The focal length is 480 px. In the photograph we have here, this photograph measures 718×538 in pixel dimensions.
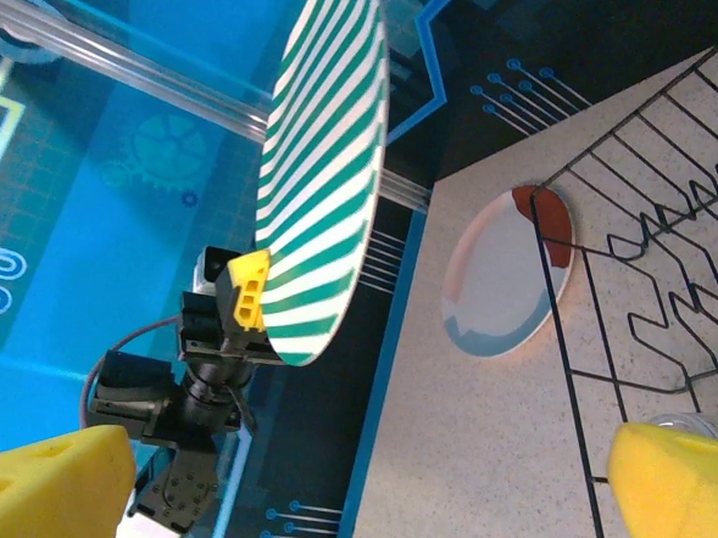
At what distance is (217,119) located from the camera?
2.829ft

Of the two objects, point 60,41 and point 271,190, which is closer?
point 271,190

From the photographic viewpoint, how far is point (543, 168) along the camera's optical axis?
26.73 inches

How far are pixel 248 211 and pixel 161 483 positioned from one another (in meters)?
0.550

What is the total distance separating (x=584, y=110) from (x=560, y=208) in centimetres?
15.5

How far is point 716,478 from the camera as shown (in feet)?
0.219

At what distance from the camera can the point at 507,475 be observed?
1.816 ft

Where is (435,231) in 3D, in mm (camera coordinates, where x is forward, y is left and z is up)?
(897, -145, 70)

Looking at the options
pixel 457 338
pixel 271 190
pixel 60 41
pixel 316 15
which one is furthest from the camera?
pixel 60 41

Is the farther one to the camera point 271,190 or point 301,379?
point 301,379

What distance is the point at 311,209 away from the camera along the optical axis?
0.287 metres

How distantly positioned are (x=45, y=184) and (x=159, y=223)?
174 mm

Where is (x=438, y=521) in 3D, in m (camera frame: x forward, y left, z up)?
(0.633, -0.107, -0.340)

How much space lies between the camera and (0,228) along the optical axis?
0.711 metres

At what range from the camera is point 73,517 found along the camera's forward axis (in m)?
0.076

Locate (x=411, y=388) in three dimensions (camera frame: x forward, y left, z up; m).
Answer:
(0.796, -0.088, -0.201)

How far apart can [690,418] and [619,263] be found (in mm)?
240

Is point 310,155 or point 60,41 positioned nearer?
point 310,155

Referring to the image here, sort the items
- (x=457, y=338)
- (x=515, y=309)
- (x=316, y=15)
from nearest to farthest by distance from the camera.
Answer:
(x=316, y=15) < (x=515, y=309) < (x=457, y=338)

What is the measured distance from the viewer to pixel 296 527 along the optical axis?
844mm

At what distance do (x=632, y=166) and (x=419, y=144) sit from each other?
0.381 m

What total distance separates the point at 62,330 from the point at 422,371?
566 mm

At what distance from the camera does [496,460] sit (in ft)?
1.892
